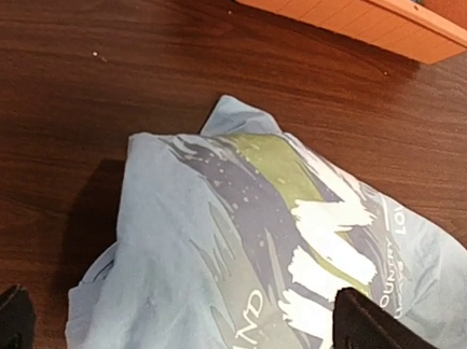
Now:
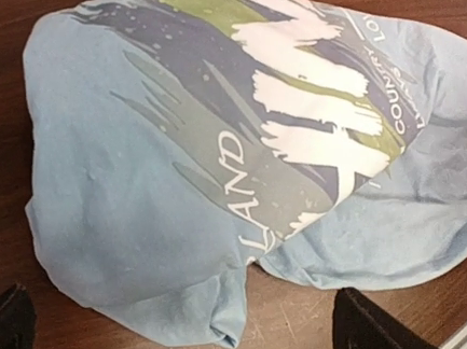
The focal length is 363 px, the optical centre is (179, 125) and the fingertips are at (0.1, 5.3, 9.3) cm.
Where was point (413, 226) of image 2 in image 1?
out of view
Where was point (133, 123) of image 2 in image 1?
[198, 270]
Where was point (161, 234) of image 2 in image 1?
out of view
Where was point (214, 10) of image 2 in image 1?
[286, 180]
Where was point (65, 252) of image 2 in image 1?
out of view
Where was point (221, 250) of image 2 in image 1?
out of view
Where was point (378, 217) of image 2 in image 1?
out of view
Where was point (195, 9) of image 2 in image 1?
[272, 175]
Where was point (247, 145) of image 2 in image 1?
[266, 305]
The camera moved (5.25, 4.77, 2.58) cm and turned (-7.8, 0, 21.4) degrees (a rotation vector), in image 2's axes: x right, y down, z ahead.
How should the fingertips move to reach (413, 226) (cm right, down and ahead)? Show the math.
In image 1: out of view, so can't triangulate
Depth by eye ~ 23.9 cm
Right of the camera ~ 18.5 cm
Down from the camera ~ 8.0 cm
From the fingertips = (right, down, depth) - fingertips = (18.5, 8.0, 23.9) - (0.1, 5.3, 9.3) = (18.4, 2.7, 14.6) cm
Between the fingers? no
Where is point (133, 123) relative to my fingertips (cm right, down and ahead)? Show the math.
In image 1: (198, 270)
Lens distortion: small
Corrected for the turn = (198, 270) rotated by (7.8, 0, -21.4) degrees = (238, 200)
Disparity in x = 238 - 133 = 105 px
Pixels from centre = 238 - 179 = 59 px
Depth = (focal length * move right - pixels from centre * move ahead) / disparity = (363 * 5.25 - 59 * 2.58) / 105 = (1905.75 - 152.22) / 105 = 1753.53 / 105 = 16.7 cm
Right of the camera = (x - centre x) * depth / focal length = (133 - 179) * 16.7 / 363 = -2.1 cm
Down from the camera = (y - centre y) * depth / focal length = (123 - 125) * 16.7 / 363 = -0.1 cm
From the fingertips = (right, down, depth) - fingertips = (-2.1, -0.1, 16.7) - (0.1, 5.3, 9.3) = (-2.2, -5.4, 7.4) cm
Between the fingers? no
